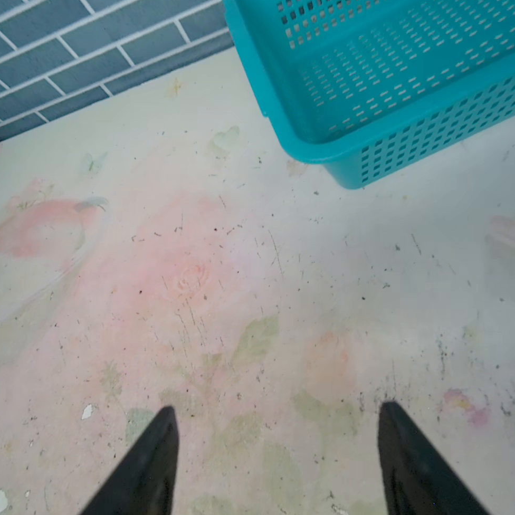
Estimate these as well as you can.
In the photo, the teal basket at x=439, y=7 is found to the right of the gripper.
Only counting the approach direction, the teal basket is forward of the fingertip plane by 393 mm.
